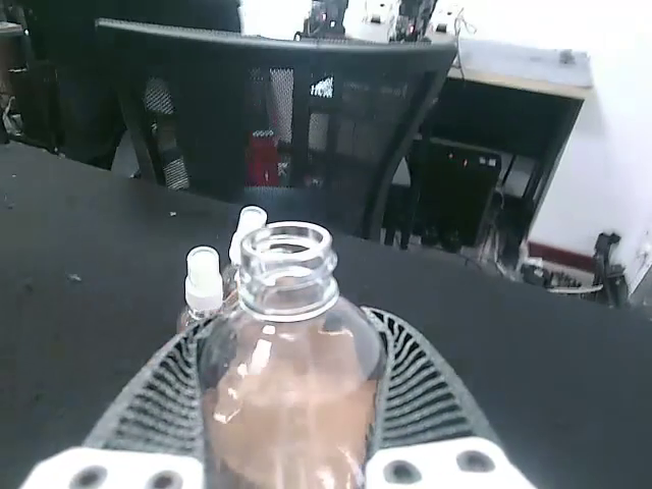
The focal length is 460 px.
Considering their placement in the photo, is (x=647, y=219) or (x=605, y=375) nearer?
(x=605, y=375)

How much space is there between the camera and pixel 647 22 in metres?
1.438

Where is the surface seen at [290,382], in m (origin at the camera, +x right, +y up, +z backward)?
(-0.006, -0.031, -0.102)

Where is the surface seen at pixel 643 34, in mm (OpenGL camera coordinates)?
(1026, 651, -1457)

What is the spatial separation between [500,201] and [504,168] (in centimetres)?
17.0

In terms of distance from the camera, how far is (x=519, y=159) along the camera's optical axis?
1.855 meters

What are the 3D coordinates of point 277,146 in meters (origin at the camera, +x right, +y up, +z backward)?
(-0.058, 0.130, -0.643)

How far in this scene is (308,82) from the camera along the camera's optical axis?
579mm

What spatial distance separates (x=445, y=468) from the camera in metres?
0.076

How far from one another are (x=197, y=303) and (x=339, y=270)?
225mm

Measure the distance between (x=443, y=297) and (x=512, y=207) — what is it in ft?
5.595

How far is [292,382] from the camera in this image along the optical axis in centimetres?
10.2

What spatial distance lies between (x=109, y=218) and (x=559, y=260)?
1.857 m

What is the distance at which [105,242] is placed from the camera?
47.7 centimetres

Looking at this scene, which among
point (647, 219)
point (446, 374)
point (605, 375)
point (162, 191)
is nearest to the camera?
point (446, 374)

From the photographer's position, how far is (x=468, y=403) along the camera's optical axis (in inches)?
3.53

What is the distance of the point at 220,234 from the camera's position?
49.6 cm

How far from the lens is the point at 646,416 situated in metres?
0.347

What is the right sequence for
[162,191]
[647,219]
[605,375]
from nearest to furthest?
[605,375]
[162,191]
[647,219]

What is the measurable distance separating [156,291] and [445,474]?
0.387 meters

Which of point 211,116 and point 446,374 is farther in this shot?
point 211,116

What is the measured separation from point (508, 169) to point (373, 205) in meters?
1.395
